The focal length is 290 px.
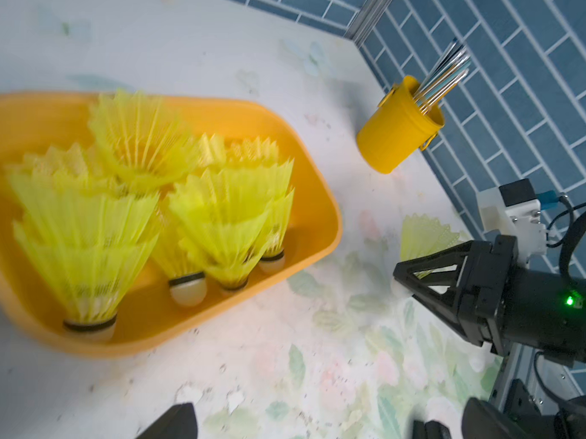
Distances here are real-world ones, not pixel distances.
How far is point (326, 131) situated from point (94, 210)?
0.362 meters

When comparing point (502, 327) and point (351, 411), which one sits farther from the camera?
point (351, 411)

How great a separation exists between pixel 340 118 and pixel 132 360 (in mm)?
436

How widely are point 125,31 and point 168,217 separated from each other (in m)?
0.250

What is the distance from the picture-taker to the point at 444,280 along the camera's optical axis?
0.797 ft

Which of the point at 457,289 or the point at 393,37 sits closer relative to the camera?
the point at 457,289

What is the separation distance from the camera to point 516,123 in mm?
528

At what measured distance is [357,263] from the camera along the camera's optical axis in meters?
0.362

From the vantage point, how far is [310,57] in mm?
543

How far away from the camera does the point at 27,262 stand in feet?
0.548

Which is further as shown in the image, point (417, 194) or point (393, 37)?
point (393, 37)

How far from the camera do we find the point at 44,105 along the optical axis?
20.6cm

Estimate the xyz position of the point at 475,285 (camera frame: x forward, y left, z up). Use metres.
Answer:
(0.200, -0.139, -0.047)

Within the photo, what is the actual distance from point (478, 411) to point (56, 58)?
1.278ft

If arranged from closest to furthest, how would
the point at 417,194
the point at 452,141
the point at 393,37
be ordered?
the point at 417,194 → the point at 452,141 → the point at 393,37

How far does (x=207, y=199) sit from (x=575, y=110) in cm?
63.2

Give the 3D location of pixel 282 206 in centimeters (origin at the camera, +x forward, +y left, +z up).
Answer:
(24.4, 0.8, 0.9)

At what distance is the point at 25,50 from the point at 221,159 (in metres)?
0.185

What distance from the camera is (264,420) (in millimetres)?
227

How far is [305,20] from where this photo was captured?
0.626 meters

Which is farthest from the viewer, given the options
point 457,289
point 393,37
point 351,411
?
point 393,37

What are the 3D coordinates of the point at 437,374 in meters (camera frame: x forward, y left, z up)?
(0.345, -0.192, -0.193)

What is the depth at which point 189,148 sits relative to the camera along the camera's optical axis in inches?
9.52
